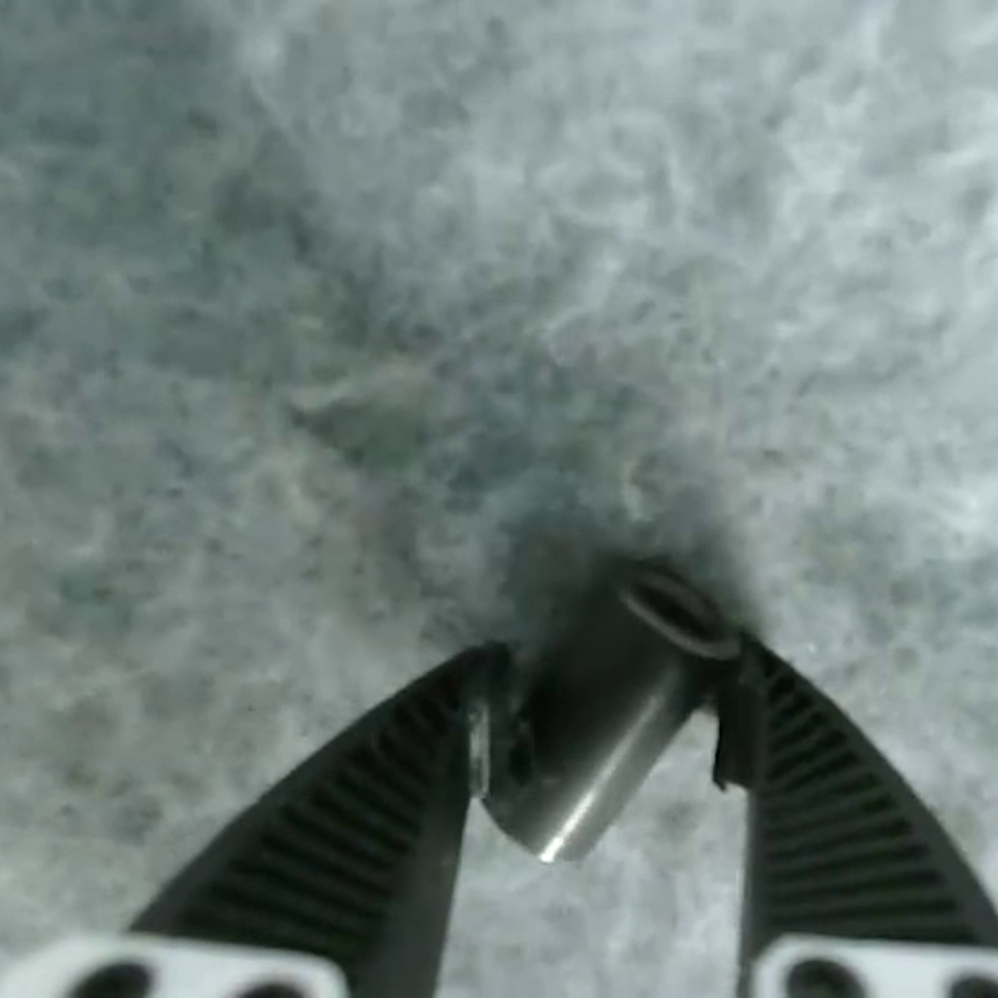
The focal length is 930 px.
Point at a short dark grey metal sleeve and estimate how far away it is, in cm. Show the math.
Pixel: (647, 653)
Edges: (504, 831), (696, 590)
Size in the image = sqrt((696 - 504)^2 + (831 - 590)^2) = 308 px
Physical size: about 3.7 cm
Depth = focal length * physical size / size in the image = 930 * 3.7 / 308 = 11.2 cm
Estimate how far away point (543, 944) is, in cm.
13.5
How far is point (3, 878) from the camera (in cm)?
13.7
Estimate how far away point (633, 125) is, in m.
0.098
